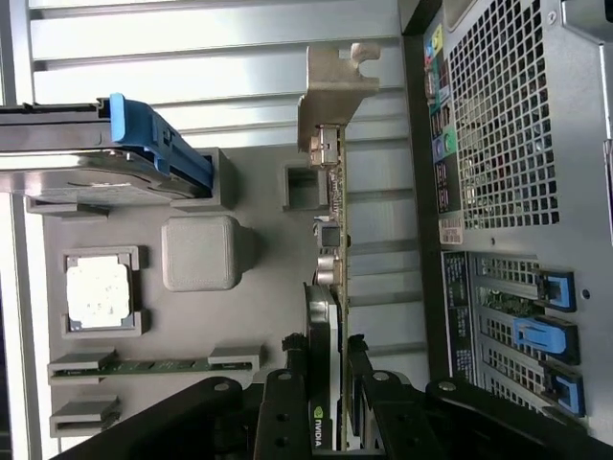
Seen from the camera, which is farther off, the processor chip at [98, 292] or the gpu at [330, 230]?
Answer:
the processor chip
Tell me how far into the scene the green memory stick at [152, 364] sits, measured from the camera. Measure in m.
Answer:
0.271 m
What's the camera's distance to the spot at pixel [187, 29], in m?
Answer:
0.291 m
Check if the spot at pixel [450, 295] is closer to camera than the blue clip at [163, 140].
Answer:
no
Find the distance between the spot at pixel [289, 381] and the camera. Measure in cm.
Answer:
10.5 cm
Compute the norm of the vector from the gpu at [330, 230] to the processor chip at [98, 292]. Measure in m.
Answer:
0.198 m
